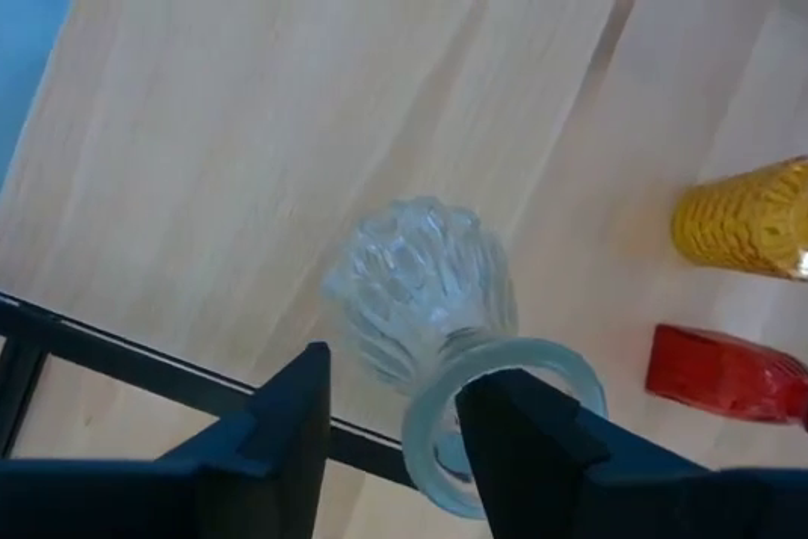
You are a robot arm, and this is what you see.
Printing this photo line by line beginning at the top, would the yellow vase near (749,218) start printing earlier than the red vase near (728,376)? yes
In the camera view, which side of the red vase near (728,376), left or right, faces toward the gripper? left
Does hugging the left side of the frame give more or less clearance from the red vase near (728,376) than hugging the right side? more
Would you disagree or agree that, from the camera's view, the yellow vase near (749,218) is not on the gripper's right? disagree
